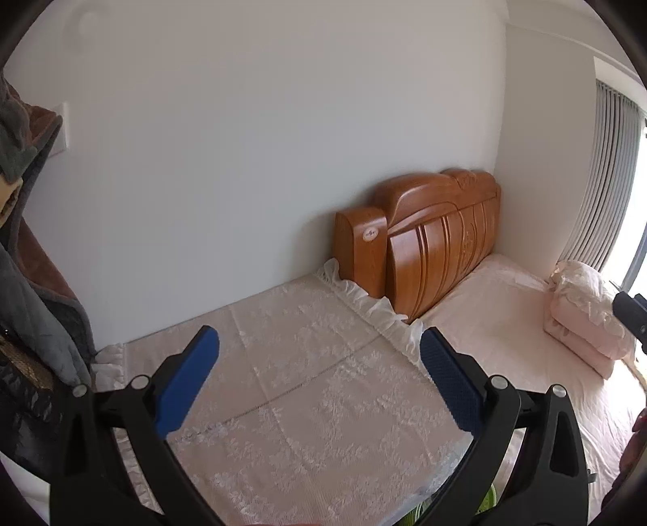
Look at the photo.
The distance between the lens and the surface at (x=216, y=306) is 59.5cm.
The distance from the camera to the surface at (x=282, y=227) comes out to 61.3cm.
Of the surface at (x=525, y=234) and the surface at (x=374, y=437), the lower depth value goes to the surface at (x=374, y=437).
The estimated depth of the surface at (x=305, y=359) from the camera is 48.1cm.
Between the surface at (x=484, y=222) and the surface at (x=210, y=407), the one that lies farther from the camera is the surface at (x=484, y=222).
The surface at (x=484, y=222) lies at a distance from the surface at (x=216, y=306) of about 136.7cm.
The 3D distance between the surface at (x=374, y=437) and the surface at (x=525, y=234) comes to 177.1cm.
